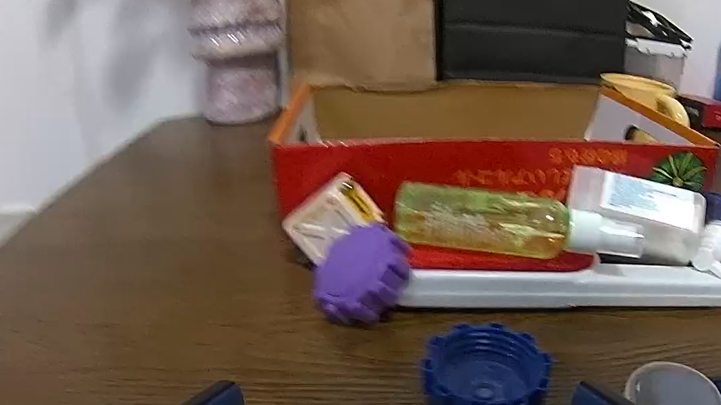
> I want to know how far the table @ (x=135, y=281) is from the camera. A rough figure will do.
0.30 metres
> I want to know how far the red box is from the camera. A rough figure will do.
0.33 metres
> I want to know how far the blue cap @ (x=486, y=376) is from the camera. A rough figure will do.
0.22 metres
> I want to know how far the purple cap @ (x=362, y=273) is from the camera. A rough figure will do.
0.25 metres
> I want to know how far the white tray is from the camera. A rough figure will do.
0.26 metres
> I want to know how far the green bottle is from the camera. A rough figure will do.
0.26 metres
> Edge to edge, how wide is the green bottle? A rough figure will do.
0.03 metres
